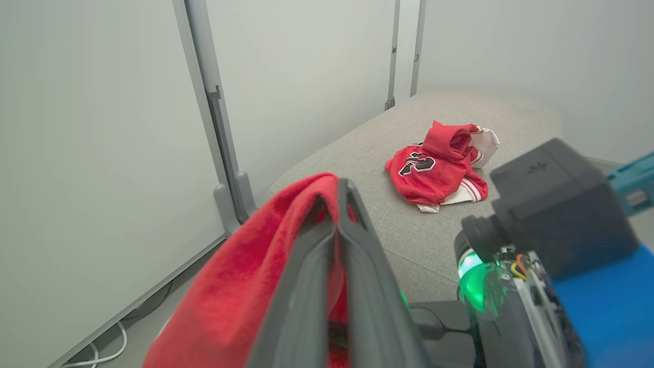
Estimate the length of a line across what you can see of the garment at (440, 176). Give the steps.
Physical size ≈ 14.5 cm
Endpoints: (438, 210), (444, 125)
Apparent size = √((444 − 438)² + (210 − 125)²) = 85 px
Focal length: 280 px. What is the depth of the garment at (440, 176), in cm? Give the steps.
Depth = focal length × physical size ÷ apparent size = 280 × 14.5 ÷ 85 = 47.8 cm
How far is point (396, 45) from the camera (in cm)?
147.8
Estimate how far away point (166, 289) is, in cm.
76.2
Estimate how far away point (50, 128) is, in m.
0.45
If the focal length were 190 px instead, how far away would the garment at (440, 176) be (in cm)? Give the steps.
Depth = focal length × physical size ÷ apparent size = 190 × 14.5 ÷ 85 = 32.4 cm
